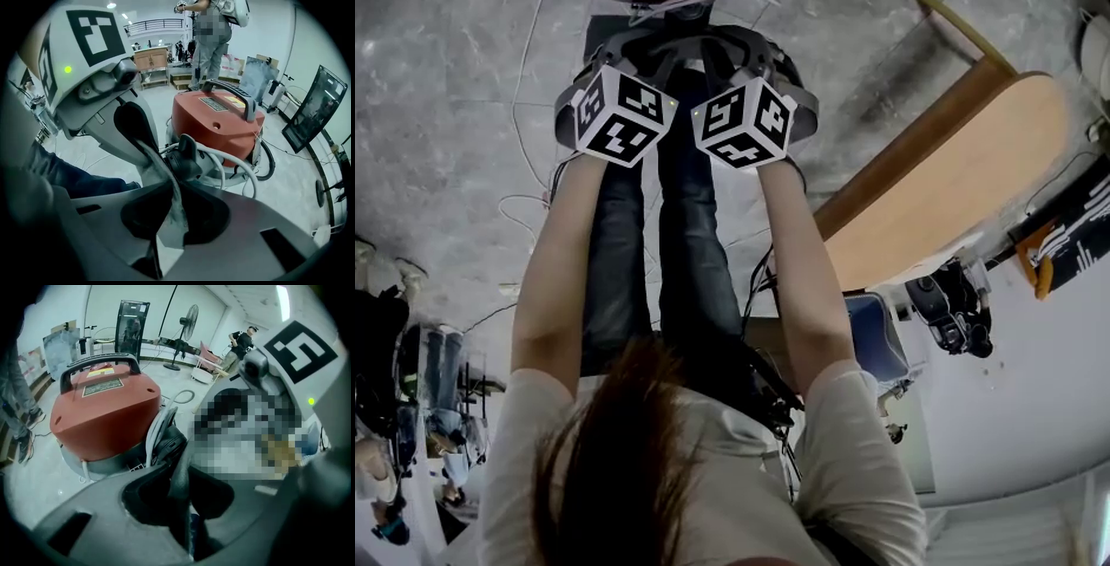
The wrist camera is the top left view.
1. What's the depth to the point at 132,149?
1. 20 centimeters
2. 10 centimeters
3. 5 centimeters
4. 2 centimeters
2
2. Could you tell me how far apart the point at 213,98 and the black fitting @ 185,157 really are?
1. 15 centimeters
2. 33 centimeters
3. 23 centimeters
1
3. Which is the more distant of the point at 115,158 and the black fitting @ 185,157?
1. the point at 115,158
2. the black fitting @ 185,157
1
4. How far is the point at 187,81 from where the picture was taken?
1. 67 centimeters
2. 143 centimeters
2
5. depth of the point at 148,86
1. 322 centimeters
2. 79 centimeters
3. 648 centimeters
4. 160 centimeters
4
6. Which lies at the greater depth: the point at 111,150 or the point at 240,178?
1. the point at 111,150
2. the point at 240,178
2
